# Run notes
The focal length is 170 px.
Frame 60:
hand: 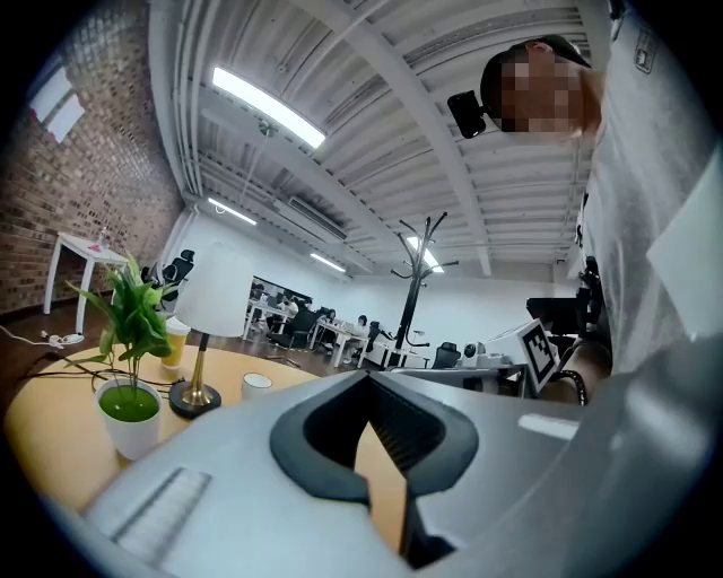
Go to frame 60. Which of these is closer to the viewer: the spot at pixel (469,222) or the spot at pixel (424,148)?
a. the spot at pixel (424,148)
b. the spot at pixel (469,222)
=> a. the spot at pixel (424,148)
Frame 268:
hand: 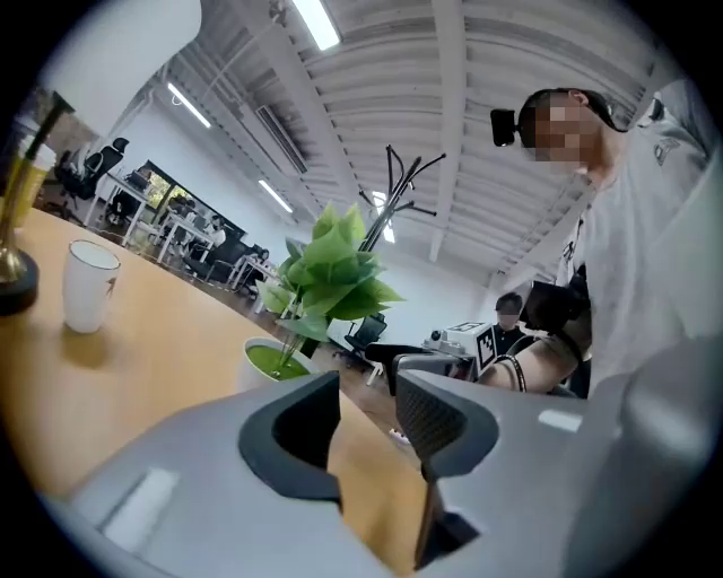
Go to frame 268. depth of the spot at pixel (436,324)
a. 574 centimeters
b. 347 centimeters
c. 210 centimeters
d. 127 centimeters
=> b. 347 centimeters
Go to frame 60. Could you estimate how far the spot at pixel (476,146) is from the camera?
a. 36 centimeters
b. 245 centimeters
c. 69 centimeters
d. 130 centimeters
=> d. 130 centimeters
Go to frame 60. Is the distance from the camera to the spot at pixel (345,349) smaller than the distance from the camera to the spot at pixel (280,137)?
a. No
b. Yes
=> a. No
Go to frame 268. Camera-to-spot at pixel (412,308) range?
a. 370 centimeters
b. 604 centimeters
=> a. 370 centimeters
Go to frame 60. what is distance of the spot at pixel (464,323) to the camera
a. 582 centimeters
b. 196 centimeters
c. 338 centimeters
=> c. 338 centimeters
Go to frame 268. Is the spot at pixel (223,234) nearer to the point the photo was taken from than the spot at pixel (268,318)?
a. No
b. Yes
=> b. Yes
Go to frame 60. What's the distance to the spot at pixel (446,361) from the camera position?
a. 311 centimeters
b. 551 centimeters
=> a. 311 centimeters
